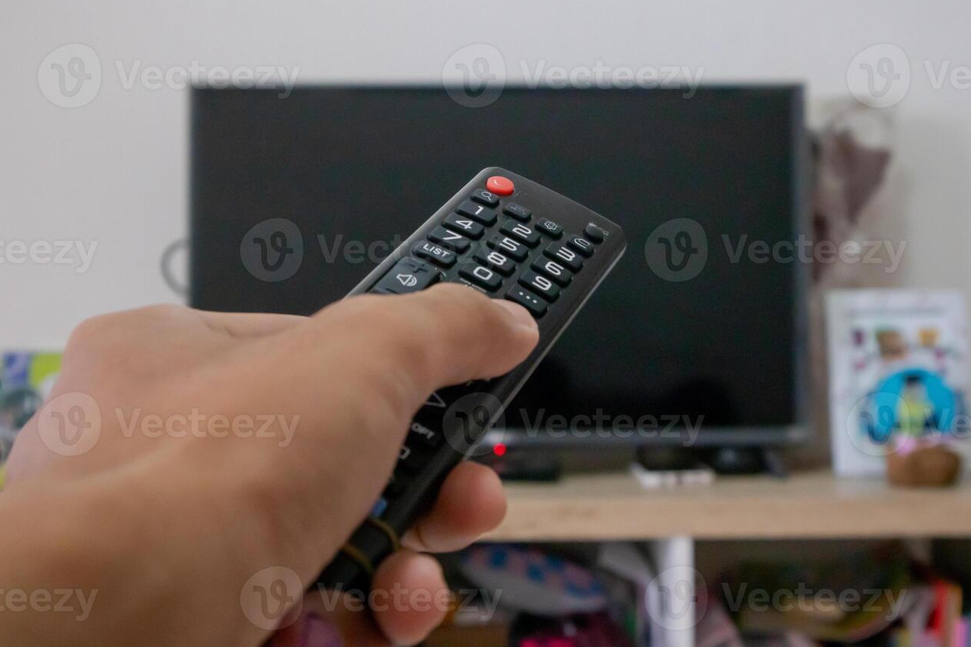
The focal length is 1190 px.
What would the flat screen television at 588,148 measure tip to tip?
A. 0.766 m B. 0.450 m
A. 0.766 m
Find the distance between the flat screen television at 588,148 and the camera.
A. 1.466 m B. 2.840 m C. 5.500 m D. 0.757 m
A. 1.466 m
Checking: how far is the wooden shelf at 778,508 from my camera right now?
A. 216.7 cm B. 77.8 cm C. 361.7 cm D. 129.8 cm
D. 129.8 cm
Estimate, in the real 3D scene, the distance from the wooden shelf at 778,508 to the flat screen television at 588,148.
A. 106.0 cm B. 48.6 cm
B. 48.6 cm
